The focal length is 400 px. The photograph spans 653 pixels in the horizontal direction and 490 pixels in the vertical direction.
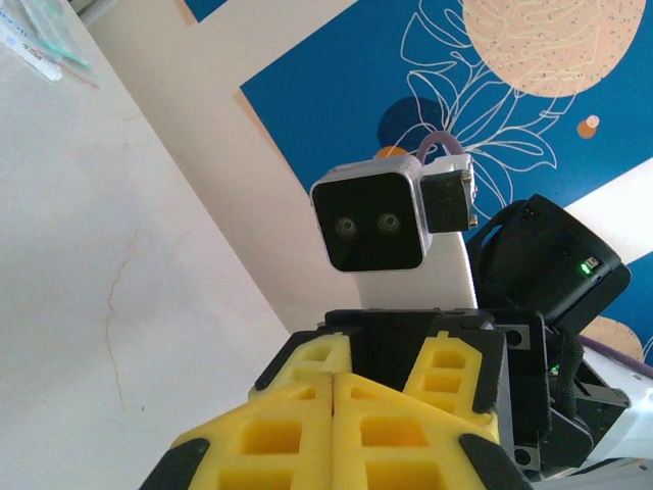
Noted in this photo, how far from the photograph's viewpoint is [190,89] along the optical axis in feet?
2.017

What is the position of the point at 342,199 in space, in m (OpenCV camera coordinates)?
(0.006, -0.017, 0.157)

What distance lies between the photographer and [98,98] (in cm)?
47.7

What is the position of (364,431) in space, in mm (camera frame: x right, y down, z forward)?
(7, 33, 70)

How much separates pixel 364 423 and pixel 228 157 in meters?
0.602

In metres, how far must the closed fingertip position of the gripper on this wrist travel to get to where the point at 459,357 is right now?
0.052

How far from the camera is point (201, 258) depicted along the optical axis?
1.604 feet

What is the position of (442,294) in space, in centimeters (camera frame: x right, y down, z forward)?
(5.0, 2.2, 17.4)

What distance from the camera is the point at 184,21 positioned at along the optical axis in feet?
1.968

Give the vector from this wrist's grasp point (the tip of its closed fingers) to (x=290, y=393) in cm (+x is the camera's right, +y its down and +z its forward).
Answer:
(-0.9, -0.5, -1.4)

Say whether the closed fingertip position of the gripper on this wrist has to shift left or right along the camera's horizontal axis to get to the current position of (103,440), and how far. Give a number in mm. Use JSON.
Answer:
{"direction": "left", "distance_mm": 143}

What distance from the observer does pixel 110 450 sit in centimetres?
25.2

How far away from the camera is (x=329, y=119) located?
603 millimetres

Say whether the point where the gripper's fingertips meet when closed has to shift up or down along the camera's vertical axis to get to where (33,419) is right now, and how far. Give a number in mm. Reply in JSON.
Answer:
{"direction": "down", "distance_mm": 64}

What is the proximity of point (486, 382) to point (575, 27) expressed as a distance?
0.633 meters

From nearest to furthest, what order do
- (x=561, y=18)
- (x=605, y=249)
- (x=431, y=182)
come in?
(x=431, y=182) → (x=605, y=249) → (x=561, y=18)

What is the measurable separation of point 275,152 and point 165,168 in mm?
166

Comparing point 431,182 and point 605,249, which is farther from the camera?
point 605,249

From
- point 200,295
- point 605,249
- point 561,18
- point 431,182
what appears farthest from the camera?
point 561,18

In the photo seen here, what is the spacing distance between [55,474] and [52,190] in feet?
0.716

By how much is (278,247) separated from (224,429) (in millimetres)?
578

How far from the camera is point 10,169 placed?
0.303 m

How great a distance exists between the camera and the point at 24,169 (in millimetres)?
315

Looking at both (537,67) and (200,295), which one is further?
(537,67)

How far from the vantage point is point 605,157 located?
577mm

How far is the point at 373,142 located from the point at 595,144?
32.0 cm

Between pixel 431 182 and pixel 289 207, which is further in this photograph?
pixel 289 207
